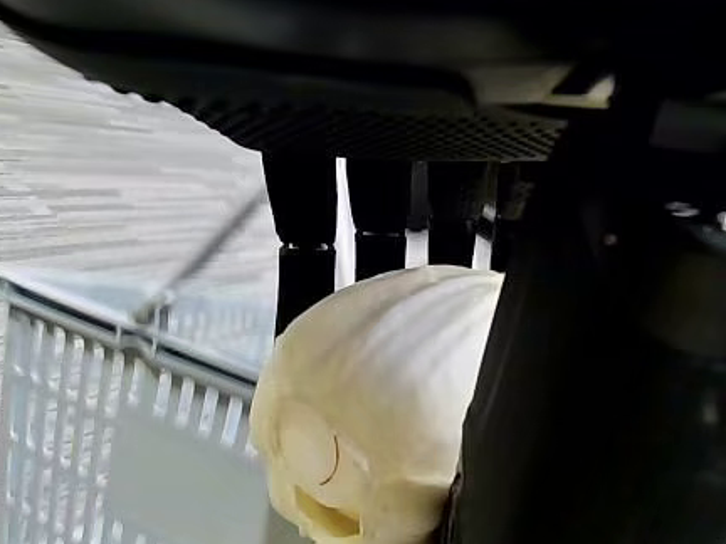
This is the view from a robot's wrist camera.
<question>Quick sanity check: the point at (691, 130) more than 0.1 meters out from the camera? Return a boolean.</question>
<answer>False</answer>
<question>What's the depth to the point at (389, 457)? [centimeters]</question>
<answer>9.4 centimeters</answer>
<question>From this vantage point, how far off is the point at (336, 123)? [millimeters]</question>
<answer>76 millimeters</answer>
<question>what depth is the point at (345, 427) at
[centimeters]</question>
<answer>10.0 centimeters</answer>
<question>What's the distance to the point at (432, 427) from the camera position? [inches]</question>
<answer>3.8 inches</answer>
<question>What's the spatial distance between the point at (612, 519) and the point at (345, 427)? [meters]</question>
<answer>0.055 meters</answer>
